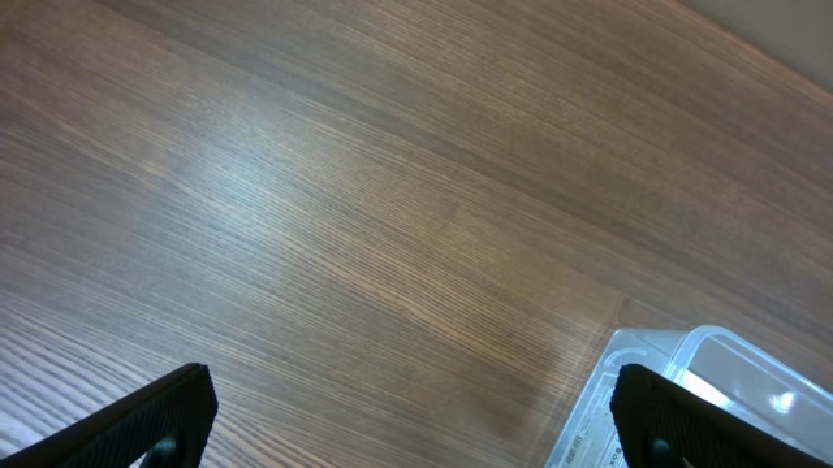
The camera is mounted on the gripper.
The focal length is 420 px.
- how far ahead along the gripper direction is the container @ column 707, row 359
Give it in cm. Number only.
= 20.8
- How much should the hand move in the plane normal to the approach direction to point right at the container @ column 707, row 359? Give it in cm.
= right: 25.1; down: 18.3
